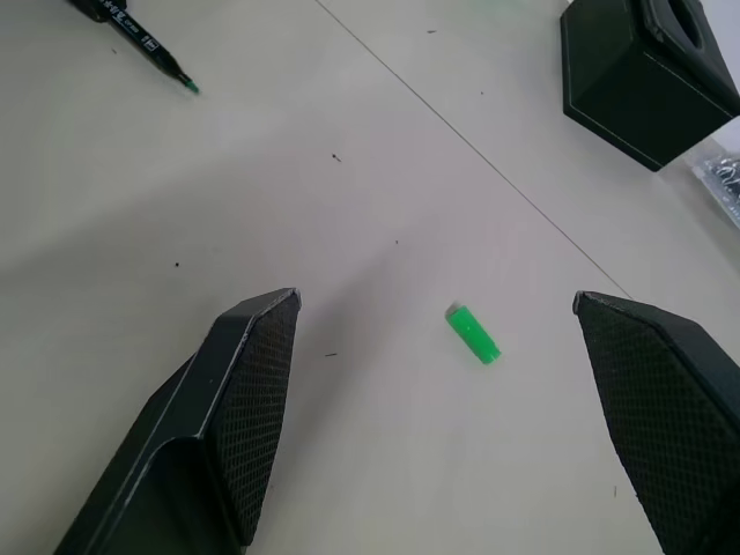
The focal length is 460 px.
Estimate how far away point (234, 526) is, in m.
0.065
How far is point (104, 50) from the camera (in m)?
0.215
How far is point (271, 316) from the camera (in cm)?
8.0
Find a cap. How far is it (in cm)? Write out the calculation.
Pixel: (472, 333)
Edge pixels: (450, 307), (495, 359)
Span in the image = sqrt((495 - 450)**2 + (359 - 307)**2) = 69 px
Real span ~ 3.4 cm
Distance = focal length * real span / span in the image = 460 * 3.4 / 69 = 22.7 cm
